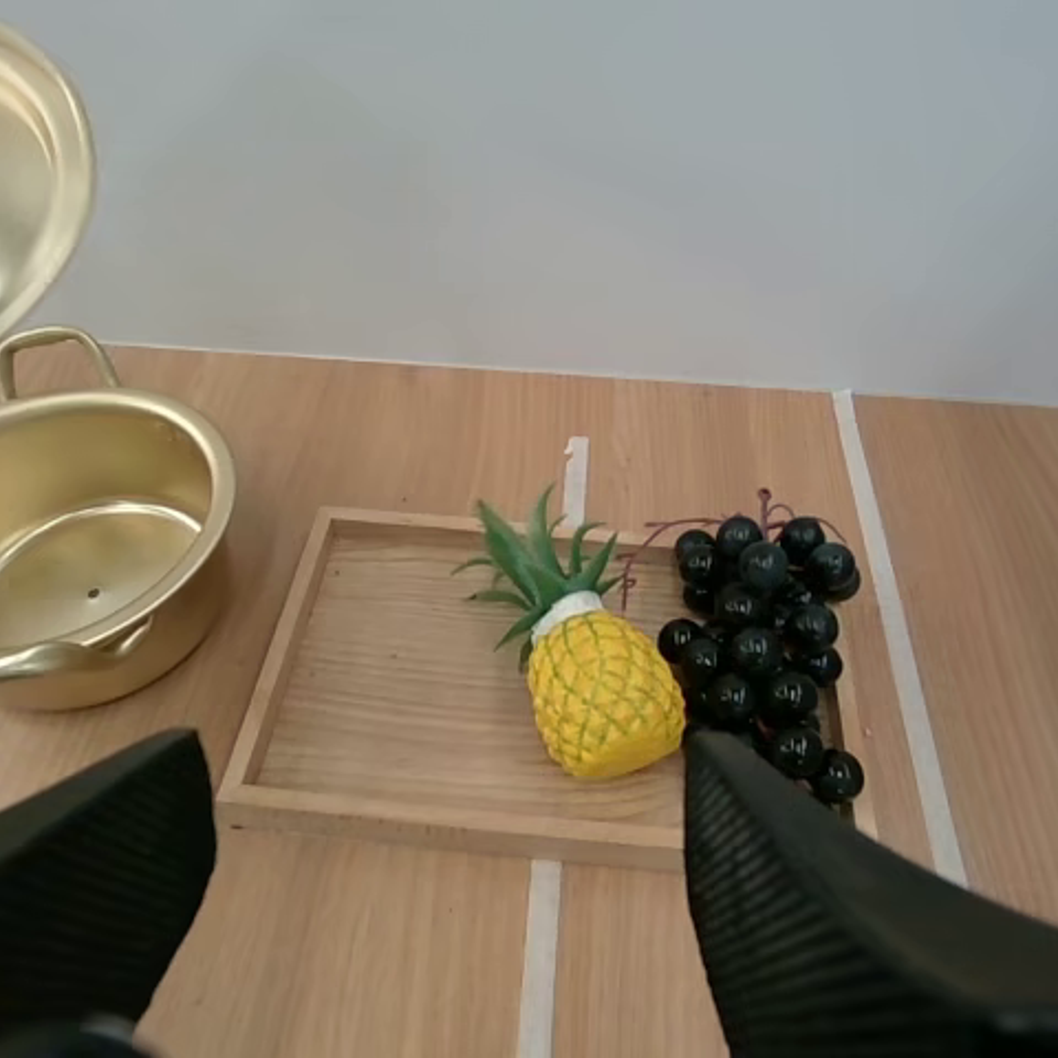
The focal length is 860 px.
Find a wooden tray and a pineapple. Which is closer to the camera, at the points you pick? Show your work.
Wooden tray: at (389, 728), depth: about 37.6 cm
Pineapple: at (609, 706), depth: about 32.3 cm
Depths: 32.3 < 37.6
Closer: pineapple
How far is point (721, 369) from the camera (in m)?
0.54
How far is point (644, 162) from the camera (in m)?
0.44
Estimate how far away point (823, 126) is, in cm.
41.8
